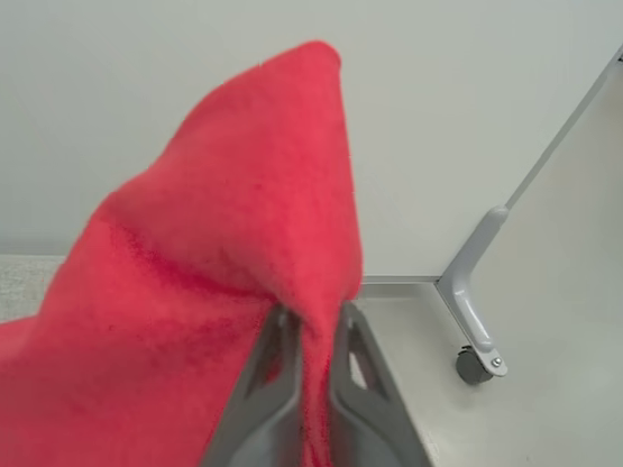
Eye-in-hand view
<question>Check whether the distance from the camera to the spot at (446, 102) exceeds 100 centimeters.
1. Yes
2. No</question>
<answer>2</answer>
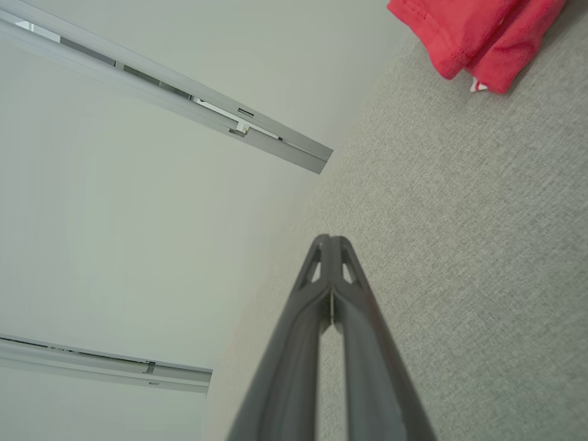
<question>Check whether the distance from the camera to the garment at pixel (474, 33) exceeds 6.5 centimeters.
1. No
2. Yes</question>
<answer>2</answer>
